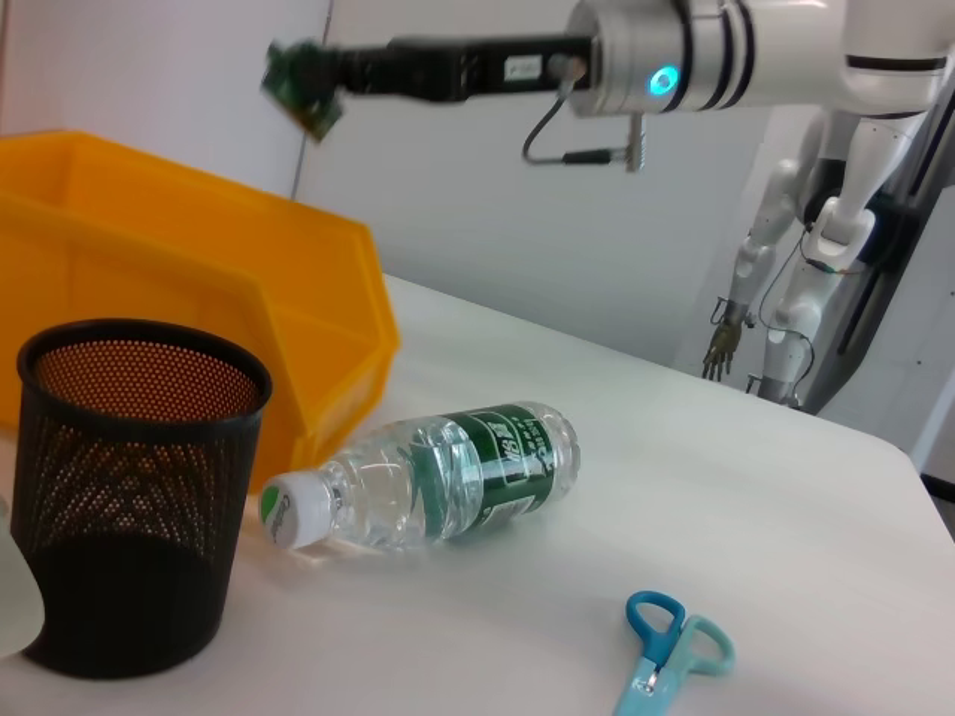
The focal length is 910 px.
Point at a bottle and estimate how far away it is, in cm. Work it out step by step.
Location: (423, 481)
Edges: (404, 420), (434, 540)
Span in pixels = √((434 − 404)² + (540 − 420)²) = 124 px
Physical span ≈ 5.8 cm
Distance = focal length × physical span / span in pixels = 910 × 5.8 / 124 = 42.6 cm
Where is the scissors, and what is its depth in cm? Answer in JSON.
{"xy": [667, 663], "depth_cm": 39.9}
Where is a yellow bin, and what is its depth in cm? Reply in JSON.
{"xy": [117, 231], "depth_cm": 38.9}
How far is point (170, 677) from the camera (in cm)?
32.9
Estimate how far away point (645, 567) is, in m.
0.485
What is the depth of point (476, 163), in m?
0.845
